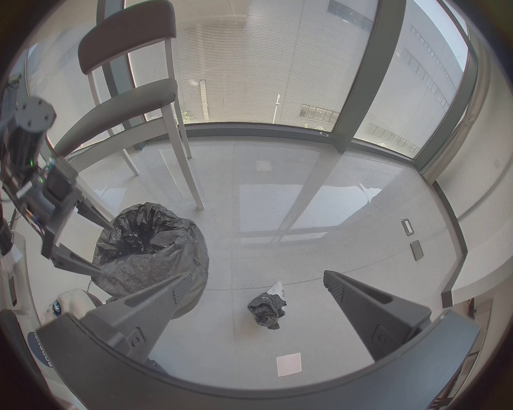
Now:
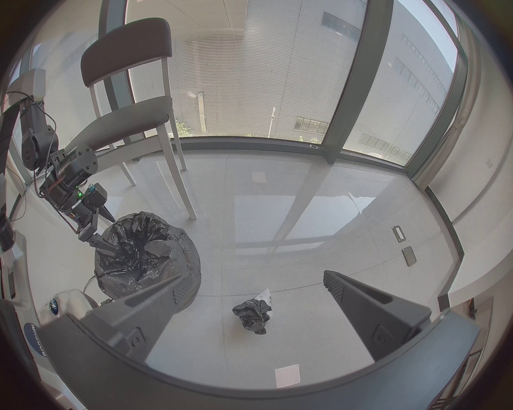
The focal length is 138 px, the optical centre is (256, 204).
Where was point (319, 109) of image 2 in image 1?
[327, 96]
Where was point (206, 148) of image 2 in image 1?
[210, 136]
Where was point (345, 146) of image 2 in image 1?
[355, 136]
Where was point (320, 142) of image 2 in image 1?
[329, 130]
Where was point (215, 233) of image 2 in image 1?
[223, 223]
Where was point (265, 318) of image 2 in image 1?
[281, 313]
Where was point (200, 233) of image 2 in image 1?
[208, 224]
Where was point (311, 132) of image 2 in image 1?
[316, 121]
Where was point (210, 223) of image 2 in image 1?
[218, 213]
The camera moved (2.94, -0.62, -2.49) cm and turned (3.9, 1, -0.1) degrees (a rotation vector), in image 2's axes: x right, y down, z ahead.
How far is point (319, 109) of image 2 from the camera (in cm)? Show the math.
Match in image 1: (327, 96)
Lens distortion: too large to triangulate
Depth: about 81.9 cm
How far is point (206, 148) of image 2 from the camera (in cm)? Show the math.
Match in image 1: (210, 136)
Lens distortion: too large to triangulate
Depth: about 92.1 cm
